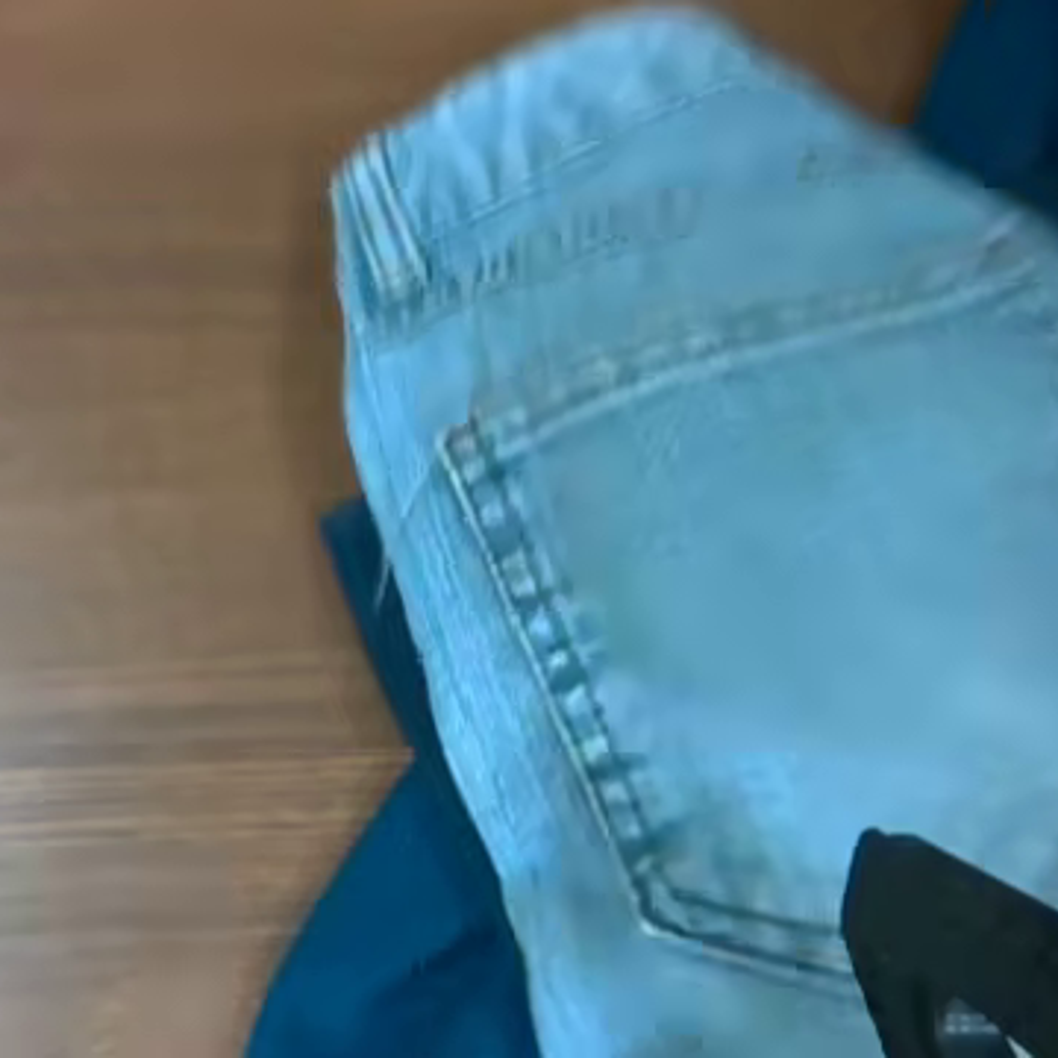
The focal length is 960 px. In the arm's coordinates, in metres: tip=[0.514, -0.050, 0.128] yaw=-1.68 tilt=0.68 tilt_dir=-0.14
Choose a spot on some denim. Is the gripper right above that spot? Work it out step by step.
Denim: at (874, 527)
Spot straight below the gripper: (396, 817)
Error right in the picture ≈ 0.084 m
Error up in the picture ≈ 0.053 m
Picture right, in the arm's axes = (cos(yaw), sin(yaw)) = (cos(-1.68), sin(-1.68)) = (-0.109, -0.994)
Picture up, in the arm's axes = (-sin(yaw), cos(yaw)) = (0.994, -0.109)
Move = error right × picture right + error up × picture up = 0.084 × (-0.109, -0.994) + 0.053 × (0.994, -0.109) = (0.044, -0.089) m
New position = tip + move = (0.514, -0.050) + (0.044, -0.089) = (0.558, -0.139) m
Distance to move = √(0.044² + (-0.089)²) = 0.099 m
Lined up (within 0.02 m)? 0.099 ≥ 0.02, so no
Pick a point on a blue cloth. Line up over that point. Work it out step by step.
Blue cloth: at (398, 985)
Spot straight below the gripper: (396, 817)
Error right in the picture ≈ 0.001 m
Error up in the picture ≈ -0.035 m
Picture right, in the arm's axes = (cos(yaw), sin(yaw)) = (cos(-1.68), sin(-1.68)) = (-0.109, -0.994)
Picture up, in the arm's axes = (-sin(yaw), cos(yaw)) = (0.994, -0.109)
Move = error right × picture right + error up × picture up = 0.001 × (-0.109, -0.994) + (-0.035) × (0.994, -0.109) = (-0.035, 0.003) m
New position = tip + move = (0.514, -0.050) + (-0.035, 0.003) = (0.479, -0.047) m
Distance to move = √((-0.035)² + 0.003²) = 0.035 m
Already lined up (within 0.02 m)? 0.035 ≥ 0.02, so no
